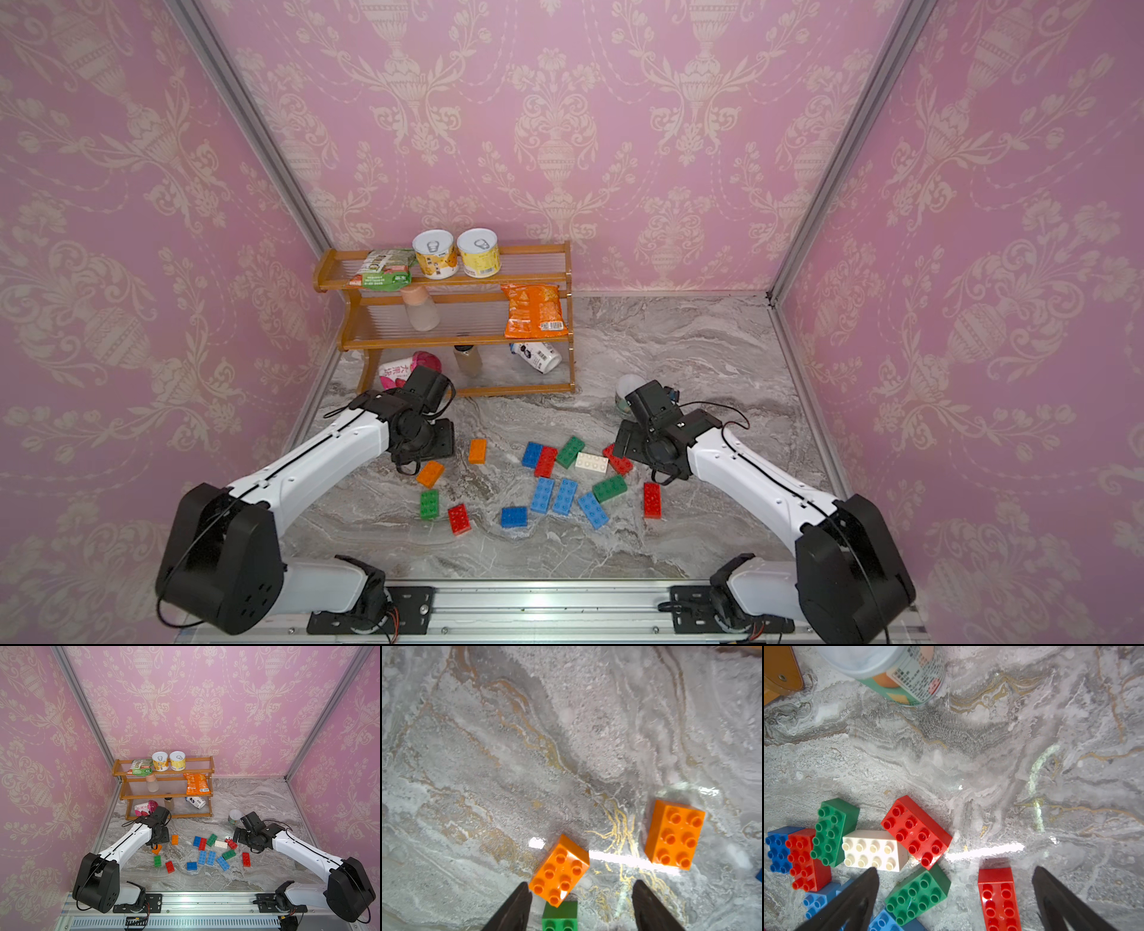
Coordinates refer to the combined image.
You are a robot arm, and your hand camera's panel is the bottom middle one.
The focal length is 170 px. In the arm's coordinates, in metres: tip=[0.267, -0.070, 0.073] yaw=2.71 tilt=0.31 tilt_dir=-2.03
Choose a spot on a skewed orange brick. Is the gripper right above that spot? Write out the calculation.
Skewed orange brick: at (559, 870)
Going straight down, the gripper lands at: (582, 840)
Offset right in the picture ≈ -0.020 m
Offset up in the picture ≈ -0.017 m
Picture right, in the arm's axes = (cos(yaw), sin(yaw)) = (cos(2.71), sin(2.71)) = (-0.908, 0.418)
Picture up, in the arm's axes = (-sin(yaw), cos(yaw)) = (-0.418, -0.908)
Move = offset right · picture right + offset up · picture up = -0.020 · (-0.908, 0.418) + (-0.017) · (-0.418, -0.908) = (0.025, 0.007) m
Target = tip + move = (0.267, -0.070) + (0.025, 0.007) = (0.292, -0.063) m
Distance to move = √(0.025² + 0.007²) = 0.026 m
Lined up (within 0.02 m)? 0.026 ≥ 0.02, so no
